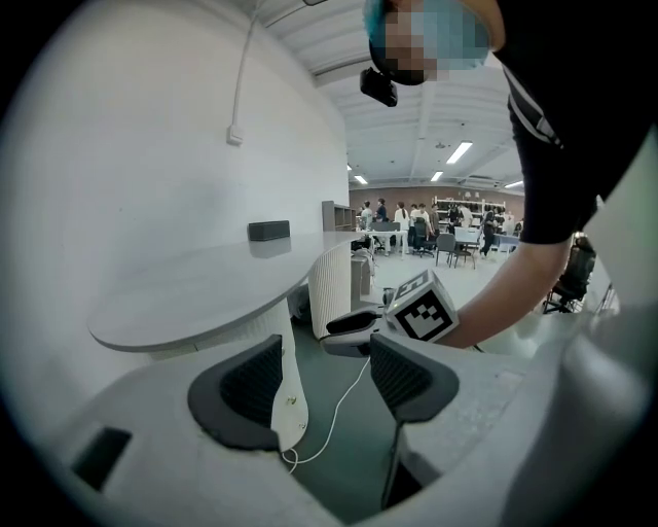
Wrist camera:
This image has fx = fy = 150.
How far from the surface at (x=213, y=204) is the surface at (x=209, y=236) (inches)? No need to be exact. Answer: ~6 inches
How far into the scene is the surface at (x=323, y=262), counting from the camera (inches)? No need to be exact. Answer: Estimated at 36 inches.
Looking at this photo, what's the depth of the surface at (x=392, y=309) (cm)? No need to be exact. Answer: Depth: 17 centimetres.
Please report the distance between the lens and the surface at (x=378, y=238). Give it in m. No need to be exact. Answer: It's 5.01 metres away.
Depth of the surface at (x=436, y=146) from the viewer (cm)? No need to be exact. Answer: 234 centimetres, roughly.
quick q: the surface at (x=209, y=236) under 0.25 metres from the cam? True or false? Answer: false
